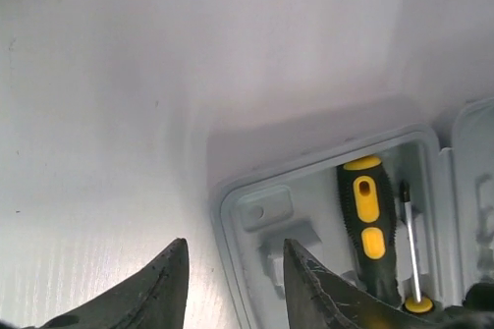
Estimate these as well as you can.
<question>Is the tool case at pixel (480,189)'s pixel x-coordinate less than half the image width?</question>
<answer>no</answer>
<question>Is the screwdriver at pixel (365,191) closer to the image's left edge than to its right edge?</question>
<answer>no</answer>
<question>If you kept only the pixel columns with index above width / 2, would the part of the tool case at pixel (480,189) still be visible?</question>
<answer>yes</answer>
